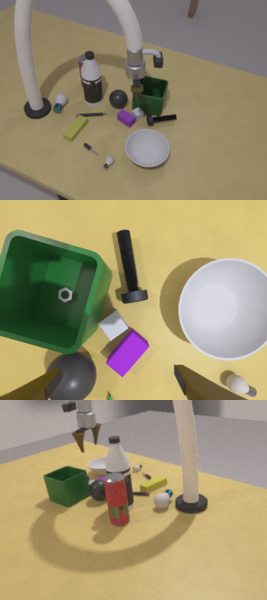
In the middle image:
Would the nut located at (62, 293) be more than 10 cm from the camera in this shot? Answer in JSON.
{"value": true}
Compare the ball located at (74, 376) with the bulb located at (240, 385): which one is closer to the camera? Answer in JSON.
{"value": "ball"}
What distance is the bin located at (40, 288) from the camera at? I need it in centimeters. Answer in JSON.
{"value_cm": 24.9}
